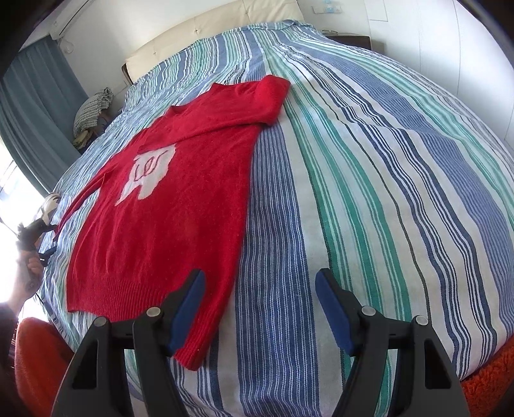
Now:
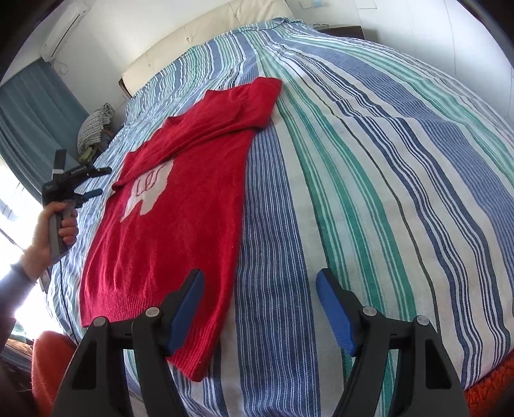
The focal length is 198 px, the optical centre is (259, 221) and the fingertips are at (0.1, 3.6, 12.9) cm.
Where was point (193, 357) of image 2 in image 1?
[190, 344]
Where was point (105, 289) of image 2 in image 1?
[96, 272]
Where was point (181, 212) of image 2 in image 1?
[182, 199]
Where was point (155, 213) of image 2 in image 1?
[155, 198]
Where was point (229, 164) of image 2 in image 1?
[235, 155]
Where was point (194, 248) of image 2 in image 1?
[196, 234]
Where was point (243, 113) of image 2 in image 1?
[249, 108]
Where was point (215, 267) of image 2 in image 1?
[217, 254]
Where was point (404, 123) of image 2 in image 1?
[405, 135]
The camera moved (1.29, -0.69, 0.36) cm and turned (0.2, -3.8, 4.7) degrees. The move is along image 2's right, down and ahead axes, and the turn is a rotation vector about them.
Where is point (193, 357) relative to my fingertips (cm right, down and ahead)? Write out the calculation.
Match in image 1: (190, 344)
Lens distortion: too large to triangulate
Estimated depth: about 10.8 cm
Right of the camera: about -4.6 cm
Down from the camera: about 9.5 cm
Offset = (right, down, depth) - fingertips = (-4.6, 9.5, 10.8) - (0.1, 3.6, 12.9) = (-4.7, 5.9, -2.1) cm
Between the fingers? no
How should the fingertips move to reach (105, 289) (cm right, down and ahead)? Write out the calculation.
Match in image 1: (96, 272)
Lens distortion: too large to triangulate
Estimated depth: about 18.5 cm
Right of the camera: about -19.8 cm
Down from the camera: about 8.8 cm
Offset = (right, down, depth) - fingertips = (-19.8, 8.8, 18.5) - (0.1, 3.6, 12.9) = (-19.9, 5.2, 5.6) cm
Between the fingers? no
